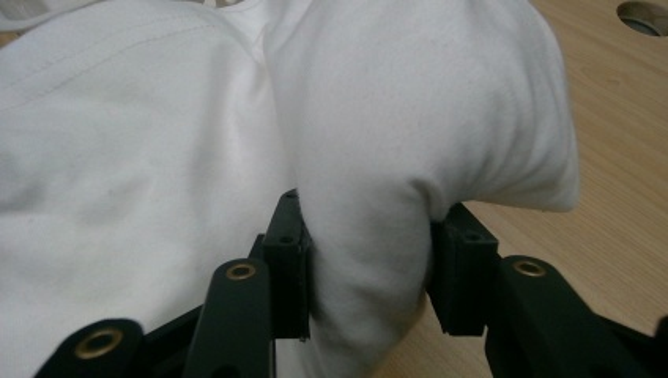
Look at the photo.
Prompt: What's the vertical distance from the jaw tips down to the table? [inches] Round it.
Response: The tips are 3 inches up.

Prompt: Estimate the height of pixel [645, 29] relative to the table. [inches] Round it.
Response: It's 0 inches up.

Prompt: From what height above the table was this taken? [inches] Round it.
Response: The camera is at 7 inches.

